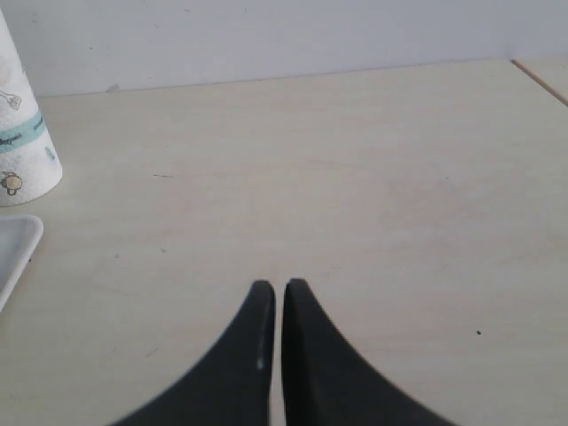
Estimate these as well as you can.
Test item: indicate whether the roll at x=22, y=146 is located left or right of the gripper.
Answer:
left
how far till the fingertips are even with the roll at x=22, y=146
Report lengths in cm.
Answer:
31.3
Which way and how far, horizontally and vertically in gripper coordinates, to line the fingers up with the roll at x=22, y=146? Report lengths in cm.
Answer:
left: 24.5 / down: 3.3
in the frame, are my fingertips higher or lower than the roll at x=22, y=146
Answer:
lower
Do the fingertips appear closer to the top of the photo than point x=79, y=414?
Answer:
yes
